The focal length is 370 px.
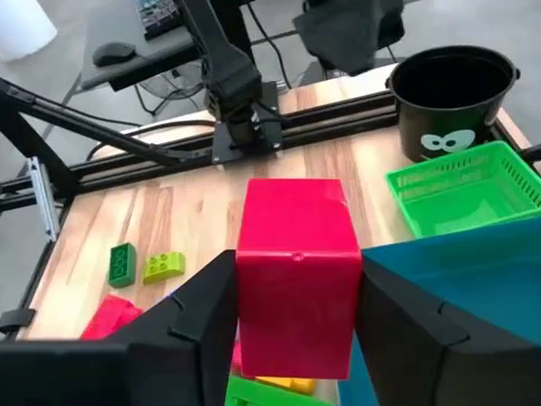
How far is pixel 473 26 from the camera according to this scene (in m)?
2.232

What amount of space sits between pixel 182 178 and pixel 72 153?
2.063 m

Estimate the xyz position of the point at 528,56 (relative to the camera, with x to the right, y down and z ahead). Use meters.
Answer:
(1.335, -0.758, 1.933)

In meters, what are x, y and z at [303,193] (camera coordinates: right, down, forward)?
(0.011, -0.003, 0.120)

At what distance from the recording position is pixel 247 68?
548 mm

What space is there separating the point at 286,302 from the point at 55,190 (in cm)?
71.2

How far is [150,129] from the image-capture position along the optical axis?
78.2cm

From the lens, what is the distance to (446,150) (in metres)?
0.493

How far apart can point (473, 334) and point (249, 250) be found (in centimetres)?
5.1

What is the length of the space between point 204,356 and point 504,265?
0.452 m

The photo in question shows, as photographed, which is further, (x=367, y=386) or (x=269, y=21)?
(x=269, y=21)

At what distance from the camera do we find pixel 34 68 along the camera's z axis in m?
3.409

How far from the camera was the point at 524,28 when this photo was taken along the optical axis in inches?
82.42

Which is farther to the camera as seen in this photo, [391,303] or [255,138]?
[255,138]

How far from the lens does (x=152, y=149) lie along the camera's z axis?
63.7 centimetres

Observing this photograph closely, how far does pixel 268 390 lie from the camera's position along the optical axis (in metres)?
0.365

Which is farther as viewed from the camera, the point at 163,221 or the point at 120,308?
the point at 163,221

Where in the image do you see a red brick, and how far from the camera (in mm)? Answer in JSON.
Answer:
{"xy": [298, 279], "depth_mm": 93}
